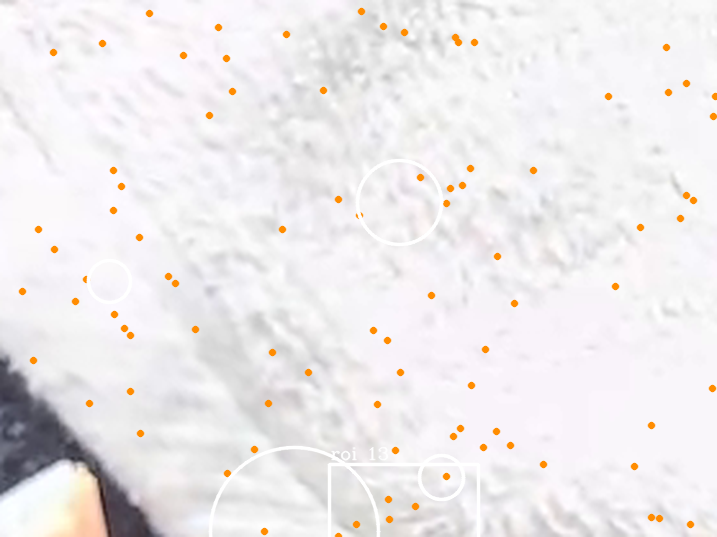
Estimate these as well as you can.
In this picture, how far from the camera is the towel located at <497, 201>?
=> 0.13 metres
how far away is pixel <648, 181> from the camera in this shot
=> 0.14 metres
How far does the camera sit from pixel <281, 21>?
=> 0.13 metres
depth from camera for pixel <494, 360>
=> 0.13 metres
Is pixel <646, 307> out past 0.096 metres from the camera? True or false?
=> True
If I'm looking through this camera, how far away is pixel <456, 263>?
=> 0.13 metres
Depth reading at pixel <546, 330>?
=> 0.13 metres
